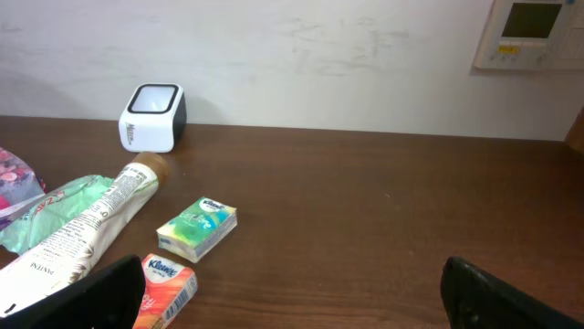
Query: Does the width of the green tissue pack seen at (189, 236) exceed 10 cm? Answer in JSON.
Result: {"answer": false}
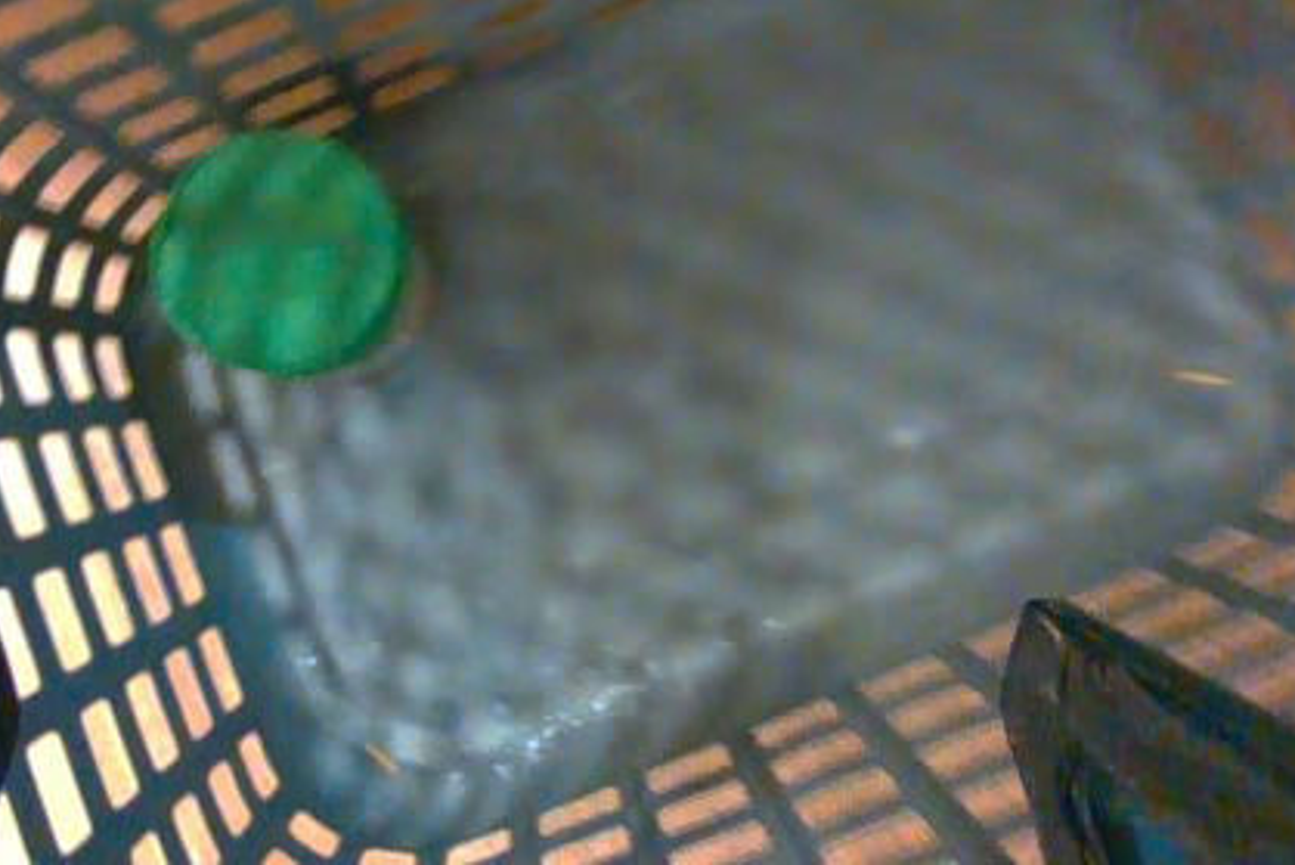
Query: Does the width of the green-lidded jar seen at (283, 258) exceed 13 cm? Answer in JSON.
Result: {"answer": false}
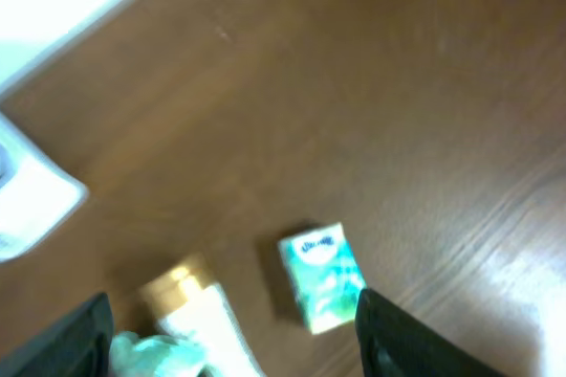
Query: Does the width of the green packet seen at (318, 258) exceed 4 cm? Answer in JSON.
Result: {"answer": true}
